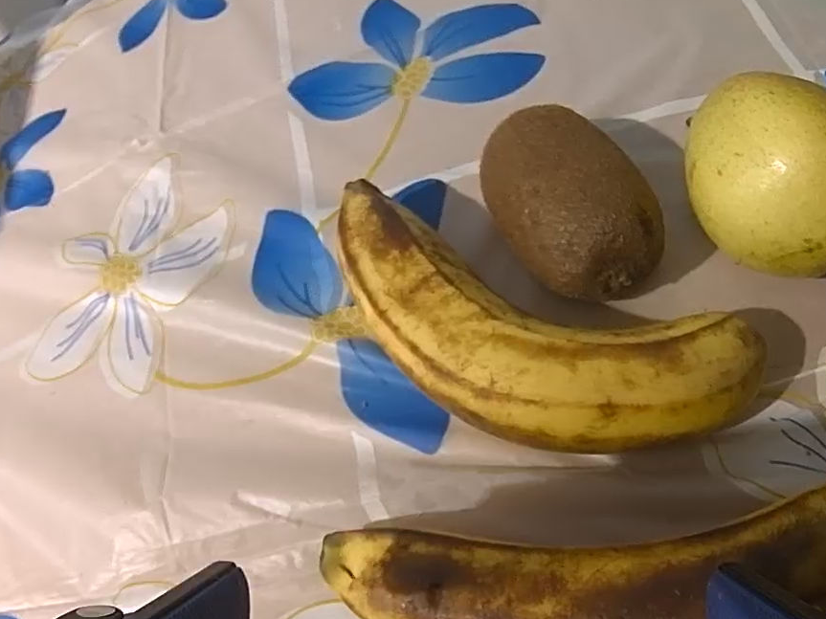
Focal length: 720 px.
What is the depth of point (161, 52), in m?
0.324
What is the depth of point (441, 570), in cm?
17.4
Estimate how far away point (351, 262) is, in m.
0.208
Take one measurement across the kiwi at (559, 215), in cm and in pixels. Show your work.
Actual size ≈ 4.5 cm
Edge pixels: (512, 253), (631, 160)
Apparent size = √((631 - 512)² + (253 - 160)²) = 151 px
